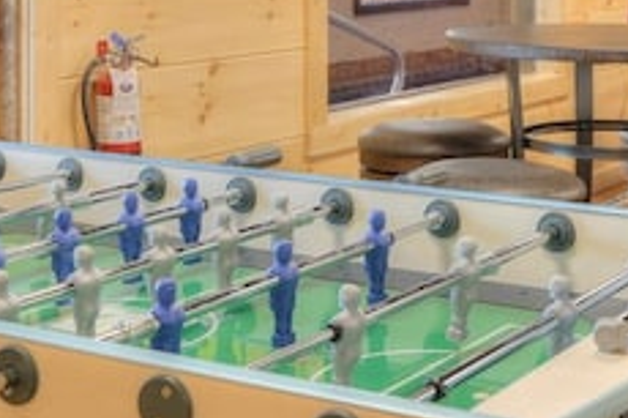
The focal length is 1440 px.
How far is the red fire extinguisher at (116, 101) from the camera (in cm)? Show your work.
Edge pixels: (118, 32), (104, 152)
Actual size ≈ 30.0 cm
Size in the image = √((118 - 104)² + (152 - 32)²) = 121 px
Depth = focal length · actual size / size in the image = 1440 · 30.0 / 121 = 357.0 cm
